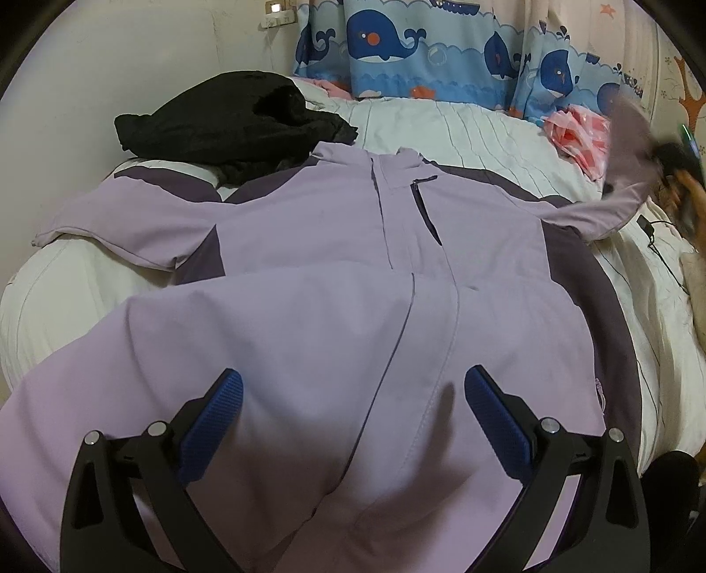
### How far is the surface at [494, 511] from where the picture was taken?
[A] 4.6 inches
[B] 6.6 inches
[A]

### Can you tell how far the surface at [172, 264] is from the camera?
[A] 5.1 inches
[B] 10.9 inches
[B]

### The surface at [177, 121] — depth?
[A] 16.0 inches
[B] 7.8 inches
[A]

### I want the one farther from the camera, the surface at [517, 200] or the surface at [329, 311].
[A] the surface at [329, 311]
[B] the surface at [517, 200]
[B]

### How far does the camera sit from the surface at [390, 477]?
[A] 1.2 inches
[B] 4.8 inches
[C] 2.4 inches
[B]

